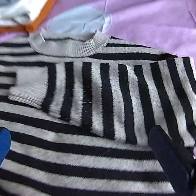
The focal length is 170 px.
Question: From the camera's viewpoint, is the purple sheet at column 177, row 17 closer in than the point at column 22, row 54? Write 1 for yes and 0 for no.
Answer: 0

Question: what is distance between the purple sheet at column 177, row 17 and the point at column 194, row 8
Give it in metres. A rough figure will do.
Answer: 0.10 m.

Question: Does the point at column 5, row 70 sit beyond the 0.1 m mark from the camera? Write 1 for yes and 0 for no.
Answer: 1

